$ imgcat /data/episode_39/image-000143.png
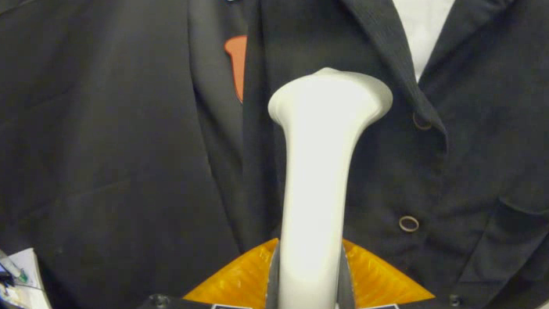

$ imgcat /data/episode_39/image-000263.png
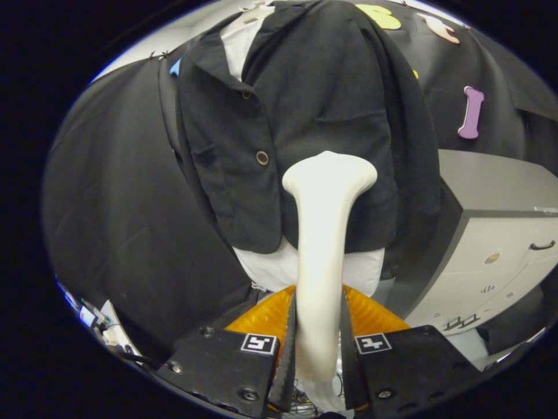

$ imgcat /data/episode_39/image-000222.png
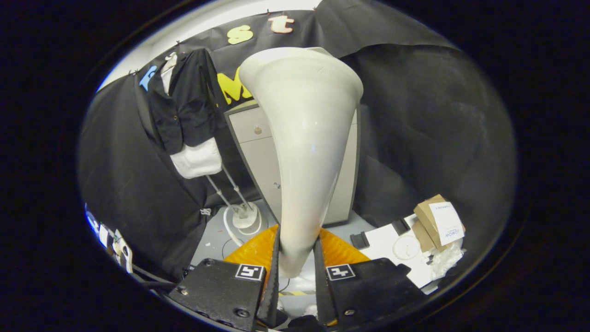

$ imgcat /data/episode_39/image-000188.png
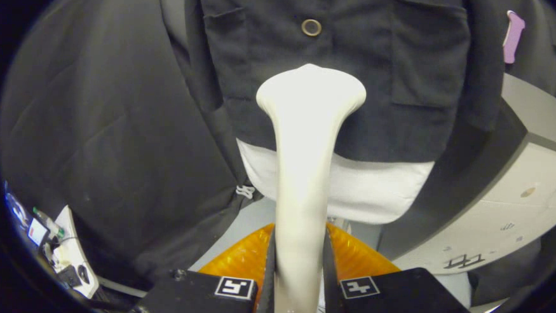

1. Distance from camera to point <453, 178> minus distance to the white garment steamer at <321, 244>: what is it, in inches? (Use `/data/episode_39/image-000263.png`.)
3.6
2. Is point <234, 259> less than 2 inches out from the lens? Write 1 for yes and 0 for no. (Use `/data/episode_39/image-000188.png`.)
0
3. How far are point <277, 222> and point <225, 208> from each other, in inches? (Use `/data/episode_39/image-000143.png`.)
32.8
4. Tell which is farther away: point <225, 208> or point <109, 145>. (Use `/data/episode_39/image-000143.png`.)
point <225, 208>
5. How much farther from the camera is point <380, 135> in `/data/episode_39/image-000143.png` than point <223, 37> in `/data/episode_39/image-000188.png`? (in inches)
1.6
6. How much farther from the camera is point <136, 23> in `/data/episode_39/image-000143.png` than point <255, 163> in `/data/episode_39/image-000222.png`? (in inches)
15.0
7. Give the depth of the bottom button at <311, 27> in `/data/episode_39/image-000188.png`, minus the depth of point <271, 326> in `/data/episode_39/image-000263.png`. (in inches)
2.2
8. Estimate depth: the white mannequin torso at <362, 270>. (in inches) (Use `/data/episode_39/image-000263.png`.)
12.8
